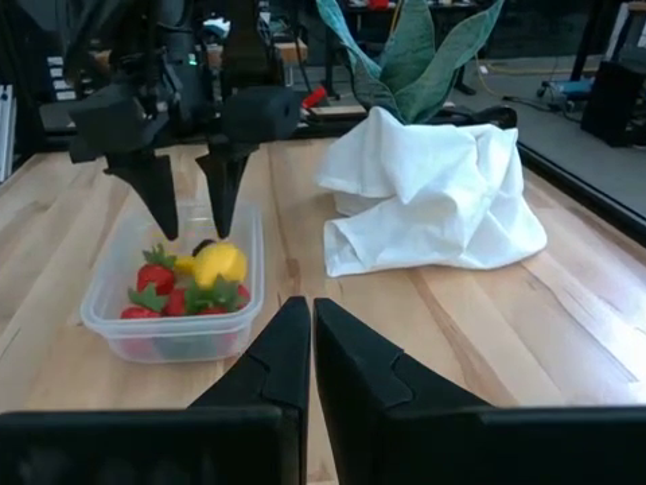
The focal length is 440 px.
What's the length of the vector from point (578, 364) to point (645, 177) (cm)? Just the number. 285.6
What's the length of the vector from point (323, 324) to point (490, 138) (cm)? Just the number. 38.9
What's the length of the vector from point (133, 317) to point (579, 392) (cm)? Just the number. 29.8
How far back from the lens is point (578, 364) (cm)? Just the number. 31.8
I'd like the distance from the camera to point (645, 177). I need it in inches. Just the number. 103.4
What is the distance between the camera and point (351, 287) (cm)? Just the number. 38.1
